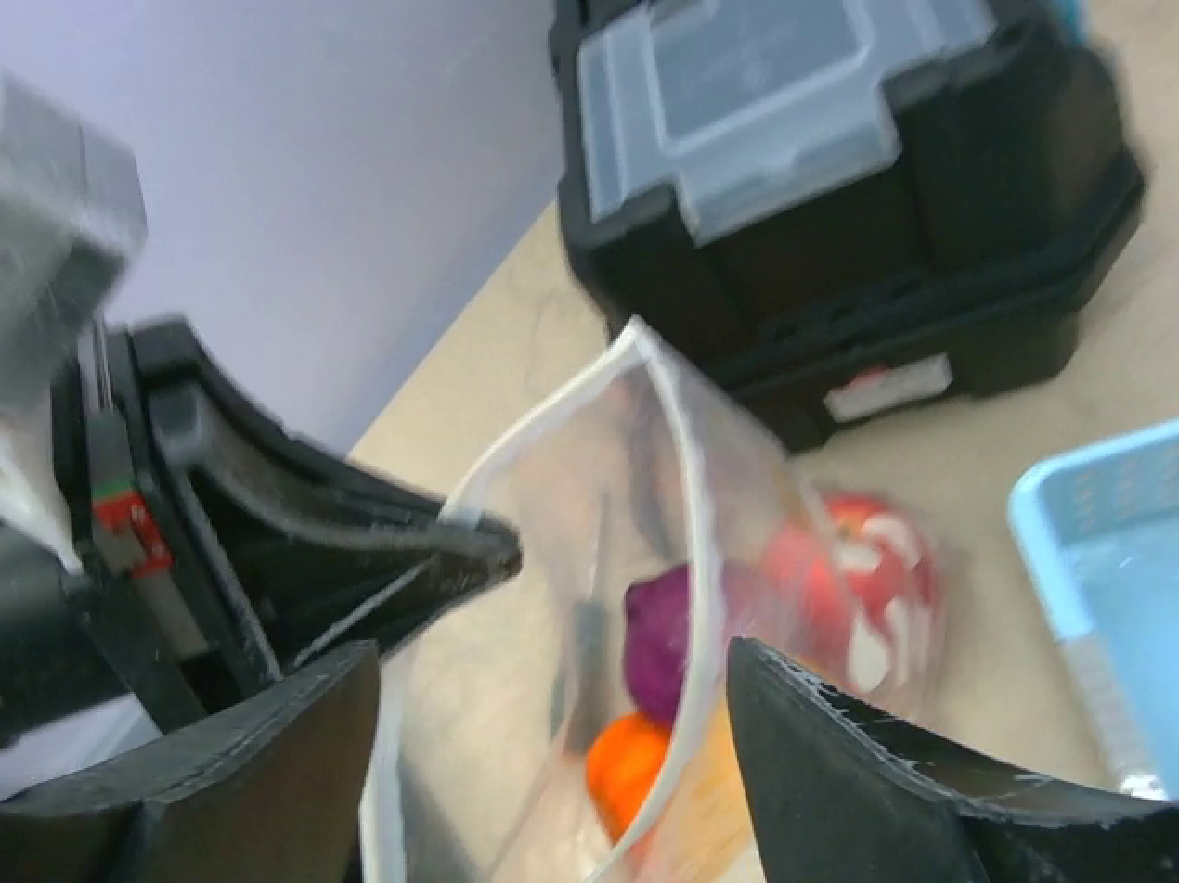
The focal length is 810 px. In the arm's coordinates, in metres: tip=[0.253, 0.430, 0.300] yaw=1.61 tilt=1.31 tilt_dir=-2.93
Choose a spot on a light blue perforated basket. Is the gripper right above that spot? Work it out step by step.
Light blue perforated basket: at (1161, 518)
Where the gripper would land: (884, 807)
Error right in the image: about 0.138 m
Error up in the image: about 0.105 m
Image right, in the arm's axes = (cos(yaw), sin(yaw)) = (cos(1.61), sin(1.61)) = (-0.039, 0.999)
Image up, in the arm's axes = (-sin(yaw), cos(yaw)) = (-0.999, -0.039)
Move = error right * image right + error up * image up = 0.138 * (-0.039, 0.999) + 0.105 * (-0.999, -0.039) = (-0.110, 0.134) m
Target = tip + move = (0.253, 0.430) + (-0.110, 0.134) = (0.143, 0.564) m
Distance to move = sqrt((-0.110)^2 + 0.134^2) = 0.173 m
Lined up (within 0.02 m)? 0.173 >= 0.02, so no
